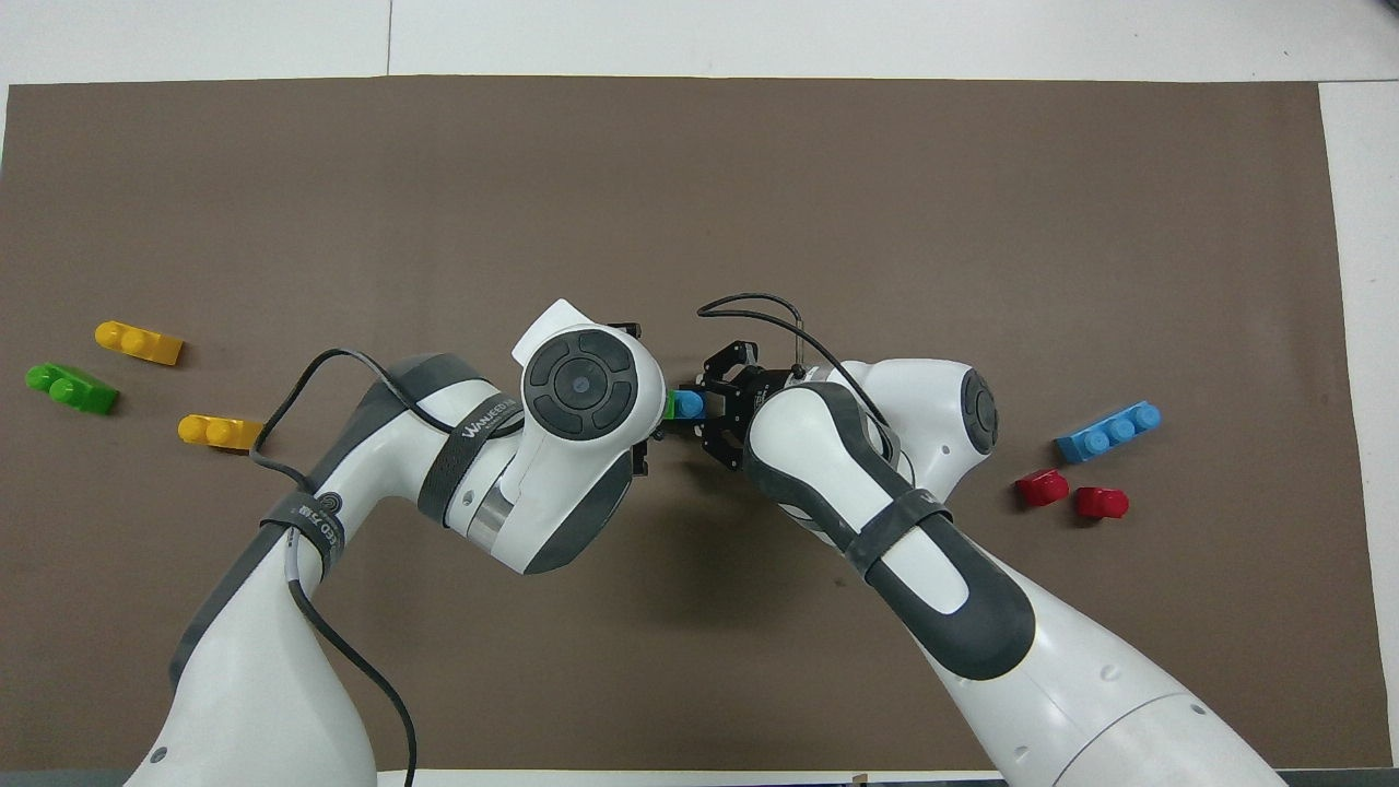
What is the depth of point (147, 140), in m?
0.894
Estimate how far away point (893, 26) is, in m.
0.914
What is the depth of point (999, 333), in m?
0.870
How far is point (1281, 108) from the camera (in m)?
0.892
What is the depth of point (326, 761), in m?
0.352
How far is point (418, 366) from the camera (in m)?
0.493
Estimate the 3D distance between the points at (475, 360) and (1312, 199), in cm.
99.9
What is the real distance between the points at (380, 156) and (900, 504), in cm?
74.4
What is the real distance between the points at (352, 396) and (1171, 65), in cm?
104.6
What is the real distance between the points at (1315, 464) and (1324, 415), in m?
0.056
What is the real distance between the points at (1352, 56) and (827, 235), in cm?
68.0
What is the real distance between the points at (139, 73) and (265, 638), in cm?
88.1
